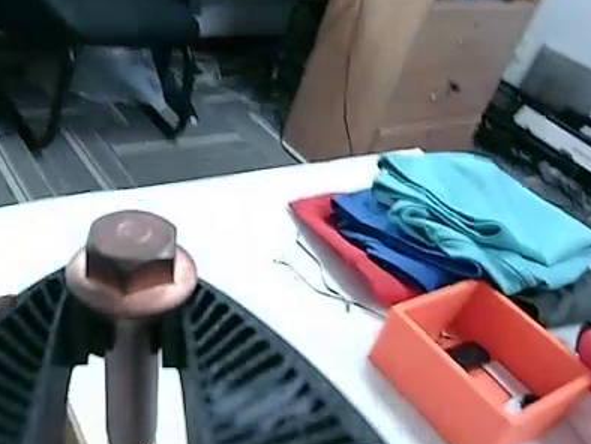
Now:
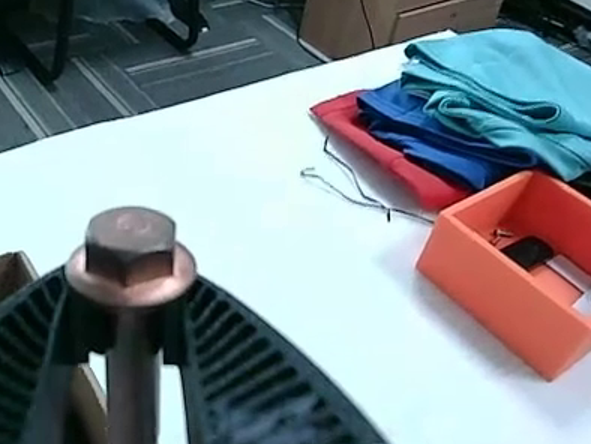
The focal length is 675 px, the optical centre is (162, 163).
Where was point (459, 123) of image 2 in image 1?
[418, 231]
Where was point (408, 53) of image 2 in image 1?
[380, 164]
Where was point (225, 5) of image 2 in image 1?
[216, 99]
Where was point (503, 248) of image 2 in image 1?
[446, 348]
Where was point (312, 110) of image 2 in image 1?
[290, 205]
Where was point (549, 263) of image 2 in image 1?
[486, 367]
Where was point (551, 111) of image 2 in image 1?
[495, 229]
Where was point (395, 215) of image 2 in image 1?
[354, 308]
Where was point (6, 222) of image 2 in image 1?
[2, 270]
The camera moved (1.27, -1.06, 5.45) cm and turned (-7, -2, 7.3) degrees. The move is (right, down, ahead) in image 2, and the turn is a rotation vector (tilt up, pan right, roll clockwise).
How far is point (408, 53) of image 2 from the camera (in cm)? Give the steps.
In image 1: (380, 164)
Lens distortion: small
Without the rotation = (380, 164) rotated by (7, 2, -7.3) degrees = (402, 51)
Disparity in x = 402 - 408 = -6 px, too small to triangulate
Estimated depth ≈ 59.4 cm
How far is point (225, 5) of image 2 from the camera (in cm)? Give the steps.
In image 1: (216, 99)
Lens distortion: small
Without the rotation = (216, 99) rotated by (7, 2, -7.3) degrees = (227, 6)
Disparity in x = 227 - 225 = 2 px, too small to triangulate
Estimated depth ≈ 268.9 cm
